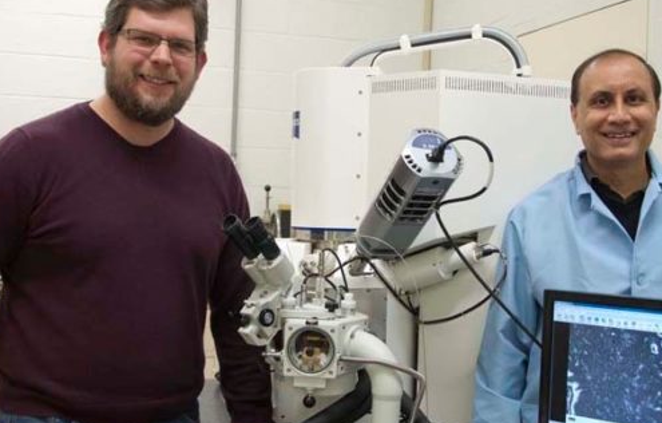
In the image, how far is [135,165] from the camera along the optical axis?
1.35 metres

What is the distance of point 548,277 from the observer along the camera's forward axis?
1363 mm

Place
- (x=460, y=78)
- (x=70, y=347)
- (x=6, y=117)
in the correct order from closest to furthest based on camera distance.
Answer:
(x=70, y=347)
(x=460, y=78)
(x=6, y=117)

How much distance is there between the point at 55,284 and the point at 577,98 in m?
1.04

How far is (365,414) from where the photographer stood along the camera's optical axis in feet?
4.94

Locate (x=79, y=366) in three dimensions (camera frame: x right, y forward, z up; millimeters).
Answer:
(-429, 1262, -264)

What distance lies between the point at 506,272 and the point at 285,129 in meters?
2.34

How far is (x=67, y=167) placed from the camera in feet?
4.24

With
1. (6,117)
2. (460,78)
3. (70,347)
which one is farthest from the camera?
(6,117)

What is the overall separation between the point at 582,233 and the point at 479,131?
340mm

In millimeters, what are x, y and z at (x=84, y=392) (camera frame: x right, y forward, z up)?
(-419, 1258, -310)

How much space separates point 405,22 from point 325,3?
1.43 ft

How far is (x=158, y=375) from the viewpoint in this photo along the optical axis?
1.31 metres

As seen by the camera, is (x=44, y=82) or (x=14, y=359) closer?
(x=14, y=359)

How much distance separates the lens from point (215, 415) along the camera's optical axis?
5.47 ft

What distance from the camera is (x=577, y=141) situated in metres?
1.72

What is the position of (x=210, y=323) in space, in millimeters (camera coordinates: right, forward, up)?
(-269, 1644, -251)

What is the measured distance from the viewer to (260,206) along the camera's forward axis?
3.62 metres

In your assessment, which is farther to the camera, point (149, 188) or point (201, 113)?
point (201, 113)

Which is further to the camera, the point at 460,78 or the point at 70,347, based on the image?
the point at 460,78

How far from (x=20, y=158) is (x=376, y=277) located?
2.56 ft

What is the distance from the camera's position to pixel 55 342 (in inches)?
49.8

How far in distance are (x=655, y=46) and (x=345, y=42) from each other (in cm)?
174
